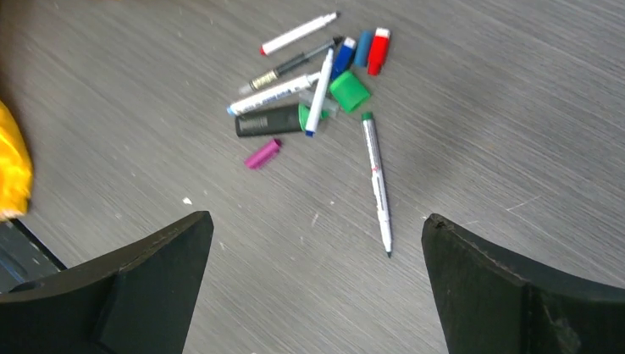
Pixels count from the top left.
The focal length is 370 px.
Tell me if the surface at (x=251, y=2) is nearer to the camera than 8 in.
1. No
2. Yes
1
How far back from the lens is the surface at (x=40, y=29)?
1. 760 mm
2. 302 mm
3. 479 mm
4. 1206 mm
3
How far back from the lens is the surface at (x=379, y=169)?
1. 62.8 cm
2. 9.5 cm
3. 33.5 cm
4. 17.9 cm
3
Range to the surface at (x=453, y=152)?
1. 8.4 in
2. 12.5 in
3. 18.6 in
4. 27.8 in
2
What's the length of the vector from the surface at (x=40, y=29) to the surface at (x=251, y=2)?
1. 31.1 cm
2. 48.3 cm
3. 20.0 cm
1
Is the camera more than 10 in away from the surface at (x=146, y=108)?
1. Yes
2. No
1
